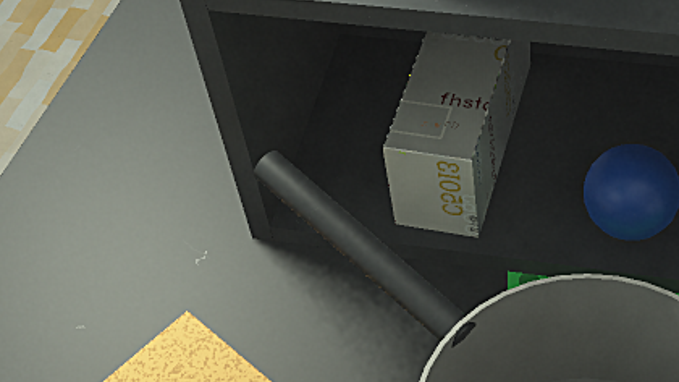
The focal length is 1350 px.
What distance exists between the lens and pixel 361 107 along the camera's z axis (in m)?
1.05

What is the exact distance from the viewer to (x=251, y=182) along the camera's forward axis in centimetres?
94.5

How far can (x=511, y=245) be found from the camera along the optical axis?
3.097 feet

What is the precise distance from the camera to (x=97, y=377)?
94.3 centimetres

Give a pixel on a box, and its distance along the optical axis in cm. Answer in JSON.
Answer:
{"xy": [453, 130], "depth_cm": 90.5}

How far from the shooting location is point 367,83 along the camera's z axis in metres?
1.06

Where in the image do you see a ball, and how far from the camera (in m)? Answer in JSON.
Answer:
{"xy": [632, 191], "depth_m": 0.884}

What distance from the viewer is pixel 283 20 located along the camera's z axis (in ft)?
3.14

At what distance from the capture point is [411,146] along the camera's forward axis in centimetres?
90.1
